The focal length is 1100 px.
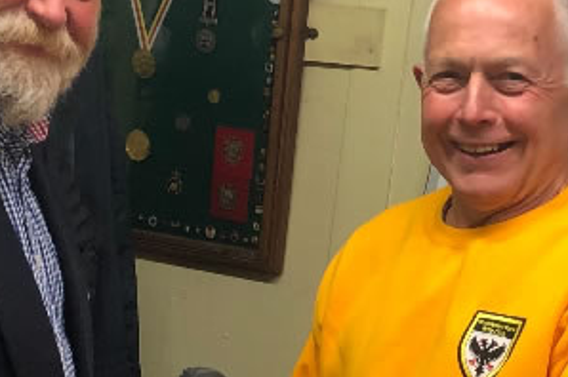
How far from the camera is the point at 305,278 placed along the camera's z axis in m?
2.27

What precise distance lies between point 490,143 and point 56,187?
56 cm

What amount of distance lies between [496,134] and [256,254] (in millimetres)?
1073

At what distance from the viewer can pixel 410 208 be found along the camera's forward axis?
4.78ft

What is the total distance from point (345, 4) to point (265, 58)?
0.62ft

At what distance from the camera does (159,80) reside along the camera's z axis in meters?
2.31

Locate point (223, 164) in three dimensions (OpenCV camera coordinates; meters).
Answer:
(-0.12, -0.05, 2.28)

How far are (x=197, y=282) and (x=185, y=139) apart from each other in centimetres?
31

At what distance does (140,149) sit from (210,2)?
0.35m

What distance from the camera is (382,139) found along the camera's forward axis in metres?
2.19

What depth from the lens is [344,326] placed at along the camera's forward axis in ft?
4.57

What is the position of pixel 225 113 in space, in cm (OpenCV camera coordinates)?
(-12, -15, 227)

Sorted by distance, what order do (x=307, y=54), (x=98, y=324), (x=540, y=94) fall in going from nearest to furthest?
(x=540, y=94) → (x=98, y=324) → (x=307, y=54)

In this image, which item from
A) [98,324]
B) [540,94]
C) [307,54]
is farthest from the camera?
[307,54]

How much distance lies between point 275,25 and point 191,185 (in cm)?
38

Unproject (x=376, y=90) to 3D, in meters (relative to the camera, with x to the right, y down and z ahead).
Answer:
(0.18, -0.19, 2.19)

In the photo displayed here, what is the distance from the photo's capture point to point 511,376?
1182 mm

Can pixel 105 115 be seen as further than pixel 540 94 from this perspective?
Yes

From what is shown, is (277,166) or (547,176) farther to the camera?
(277,166)

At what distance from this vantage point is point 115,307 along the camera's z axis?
180 cm

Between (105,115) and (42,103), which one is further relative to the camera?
(105,115)

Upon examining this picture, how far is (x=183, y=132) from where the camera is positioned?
2.31 m

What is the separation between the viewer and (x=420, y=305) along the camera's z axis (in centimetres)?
129
